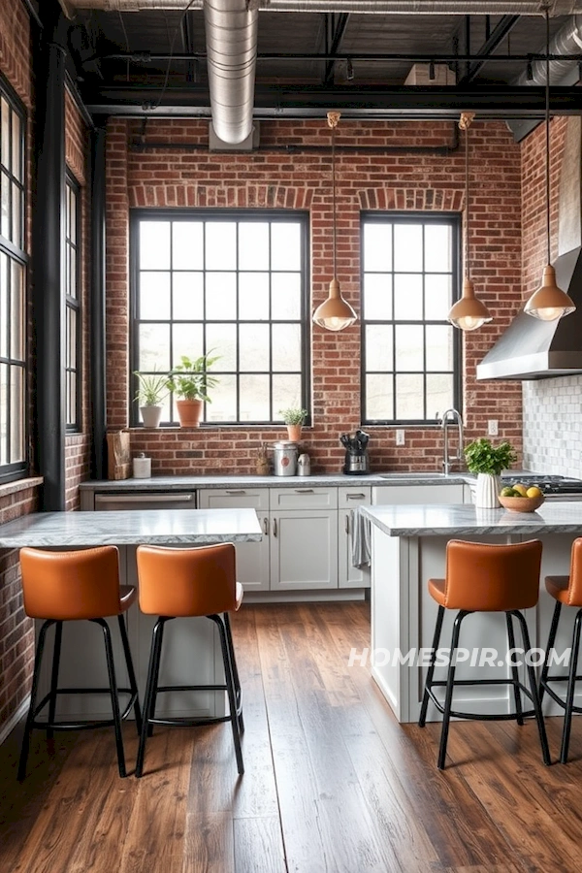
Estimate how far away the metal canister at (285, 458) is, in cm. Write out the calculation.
Endpoints: (286, 440), (286, 476)
Actual size ≈ 29.2 cm
Apparent size = 476 − 440 = 36 px
Focal length ≈ 780 px
Depth = focal length × actual size ÷ apparent size = 780 × 29.2 ÷ 36 = 632.7 cm
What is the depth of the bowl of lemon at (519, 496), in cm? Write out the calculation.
Endpoints: (499, 496), (544, 499)
Actual size ≈ 23.6 cm
Apparent size = √((544 − 499)² + (499 − 496)²) = 45 px
Depth = focal length × actual size ÷ apparent size = 780 × 23.6 ÷ 45 = 409.1 cm
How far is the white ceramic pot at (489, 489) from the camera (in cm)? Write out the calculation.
Endpoints: (487, 473), (487, 509)
Actual size ≈ 19.3 cm
Apparent size = 509 − 473 = 36 px
Depth = focal length × actual size ÷ apparent size = 780 × 19.3 ÷ 36 = 418.2 cm
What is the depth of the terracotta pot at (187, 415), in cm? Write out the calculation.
Endpoints: (189, 399), (189, 428)
Actual size ≈ 24.3 cm
Apparent size = 428 − 399 = 29 px
Depth = focal length × actual size ÷ apparent size = 780 × 24.3 ÷ 29 = 653.6 cm
